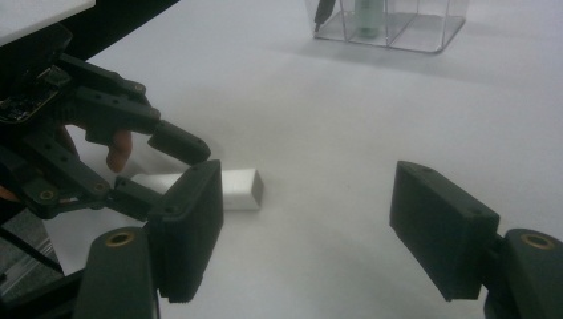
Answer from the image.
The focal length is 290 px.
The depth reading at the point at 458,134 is 17.5 cm.
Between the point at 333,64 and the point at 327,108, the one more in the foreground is the point at 327,108.
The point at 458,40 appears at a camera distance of 23.2 cm.
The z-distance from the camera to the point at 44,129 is 16.0 cm.
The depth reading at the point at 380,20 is 23.6 cm.
